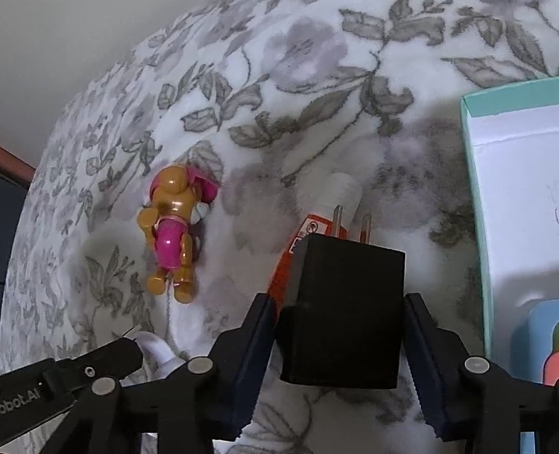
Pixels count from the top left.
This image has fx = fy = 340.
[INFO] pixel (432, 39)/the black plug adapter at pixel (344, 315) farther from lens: pixel (432, 39)
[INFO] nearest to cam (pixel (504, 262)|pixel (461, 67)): pixel (504, 262)
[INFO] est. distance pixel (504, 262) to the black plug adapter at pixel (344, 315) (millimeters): 65
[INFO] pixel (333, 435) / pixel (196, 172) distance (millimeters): 162
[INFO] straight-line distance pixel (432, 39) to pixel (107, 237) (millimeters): 294
